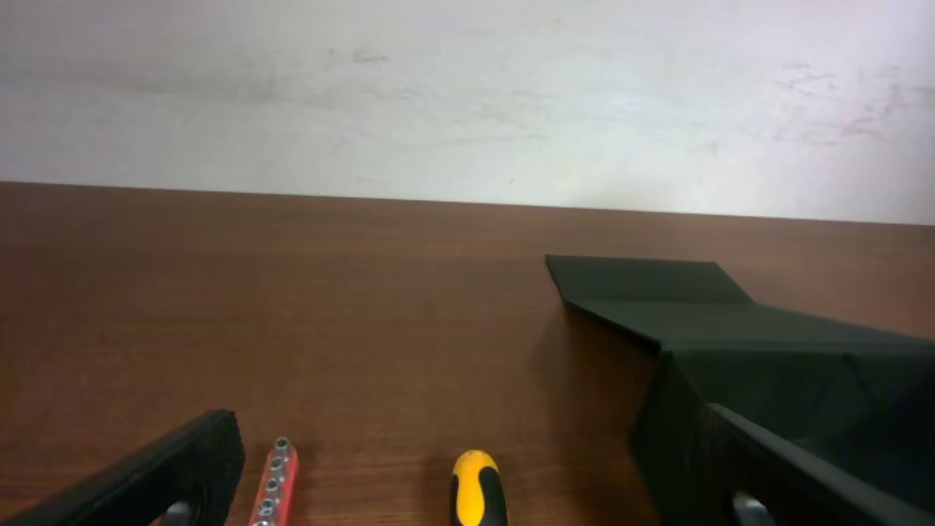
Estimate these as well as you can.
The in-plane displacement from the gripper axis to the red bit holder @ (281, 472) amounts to 101 mm to the left and 140 mm down.
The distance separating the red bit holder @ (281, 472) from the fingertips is 203 mm.
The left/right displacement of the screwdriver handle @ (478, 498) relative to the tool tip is 5 mm to the right.
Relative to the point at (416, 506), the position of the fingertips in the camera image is higher.
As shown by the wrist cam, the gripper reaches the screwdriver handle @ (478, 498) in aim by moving down.
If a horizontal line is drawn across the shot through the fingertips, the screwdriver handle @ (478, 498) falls below it.
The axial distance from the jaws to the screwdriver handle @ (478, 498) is 89 mm.
